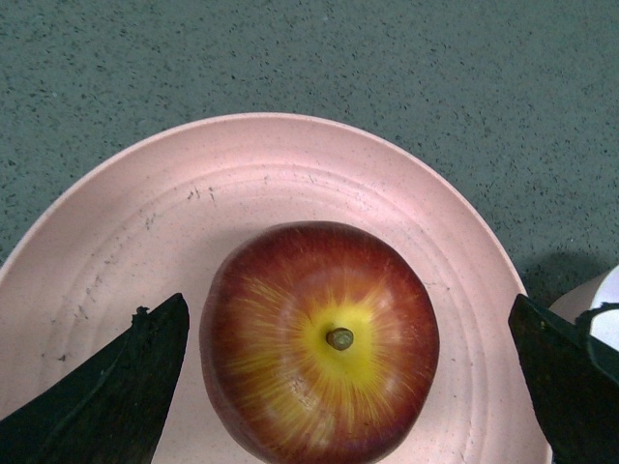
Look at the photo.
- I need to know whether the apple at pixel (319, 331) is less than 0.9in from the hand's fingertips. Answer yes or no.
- yes
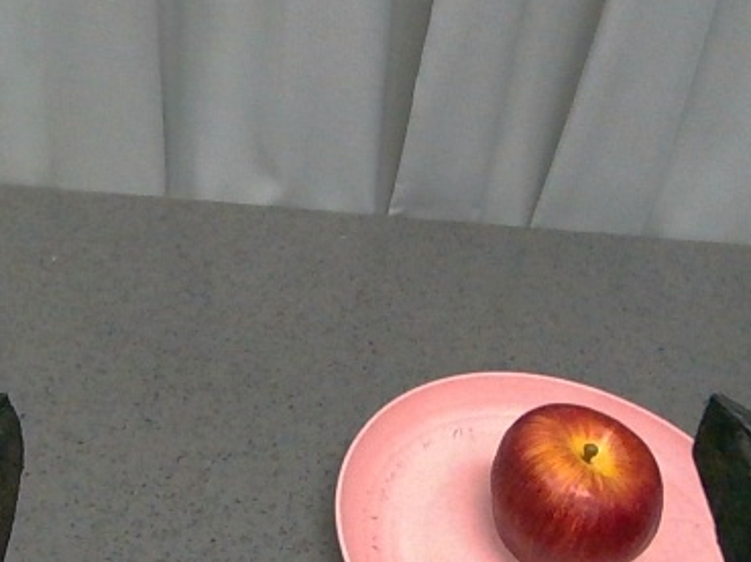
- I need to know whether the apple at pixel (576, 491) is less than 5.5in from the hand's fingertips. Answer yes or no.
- no
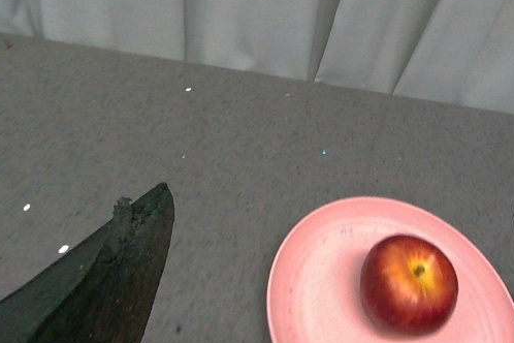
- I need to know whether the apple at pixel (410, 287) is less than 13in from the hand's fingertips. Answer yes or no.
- yes
